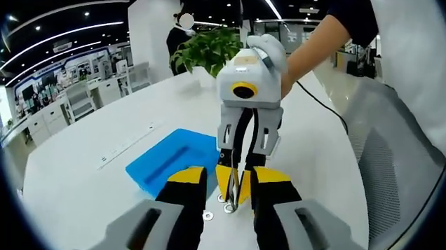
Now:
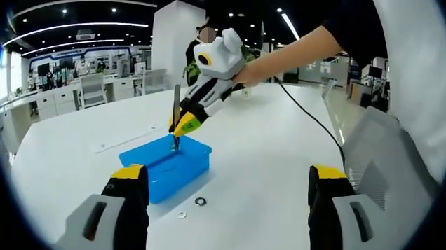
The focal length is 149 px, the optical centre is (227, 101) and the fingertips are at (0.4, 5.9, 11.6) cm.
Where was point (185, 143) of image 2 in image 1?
[190, 137]
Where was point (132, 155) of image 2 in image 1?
[139, 163]
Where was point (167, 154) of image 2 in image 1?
[175, 153]
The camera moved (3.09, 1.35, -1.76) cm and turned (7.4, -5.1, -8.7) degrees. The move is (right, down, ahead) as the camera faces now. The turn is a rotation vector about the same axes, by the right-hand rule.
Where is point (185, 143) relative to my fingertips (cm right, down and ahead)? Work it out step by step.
In image 1: (190, 137)
Lens distortion: too large to triangulate
Depth by eye ≈ 33.6 cm
Right of the camera ≈ -10.0 cm
Down from the camera ≈ 9.9 cm
From the fingertips = (right, down, depth) - fingertips = (-10.0, 9.9, 33.6) - (0.4, 5.9, 11.6) = (-10.4, 4.0, 22.0) cm
Between the fingers? no
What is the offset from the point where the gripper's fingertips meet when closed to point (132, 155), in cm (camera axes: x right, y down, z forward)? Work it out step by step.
In image 1: (139, 163)
Lens distortion: too large to triangulate
Depth by eye ≈ 25.2 cm
Right of the camera ≈ -19.9 cm
Down from the camera ≈ 11.2 cm
From the fingertips = (right, down, depth) - fingertips = (-19.9, 11.2, 25.2) - (0.4, 5.9, 11.6) = (-20.3, 5.3, 13.6) cm
Between the fingers? no
